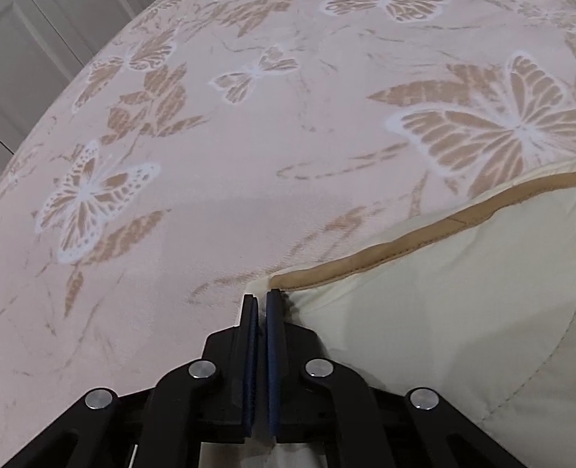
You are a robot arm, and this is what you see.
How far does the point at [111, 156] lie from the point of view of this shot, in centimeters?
The point at [111, 156] sits about 22.3 centimeters away.
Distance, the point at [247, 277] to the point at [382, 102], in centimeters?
About 11.8 centimeters.
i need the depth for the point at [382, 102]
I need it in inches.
It's 6.8 inches away.
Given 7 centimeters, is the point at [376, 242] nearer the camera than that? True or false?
False.
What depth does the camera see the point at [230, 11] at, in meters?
0.311 meters from the camera.
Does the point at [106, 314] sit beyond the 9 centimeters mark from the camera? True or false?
True.
